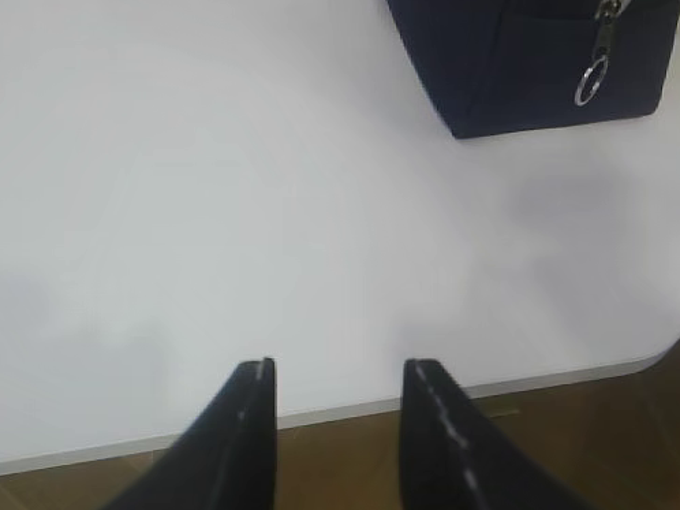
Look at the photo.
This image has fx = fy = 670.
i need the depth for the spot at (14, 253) approximately 40.3 cm
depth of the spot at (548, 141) approximately 45.6 cm
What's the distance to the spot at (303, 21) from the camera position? approximately 52.9 cm
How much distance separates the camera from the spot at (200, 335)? approximately 37.5 cm
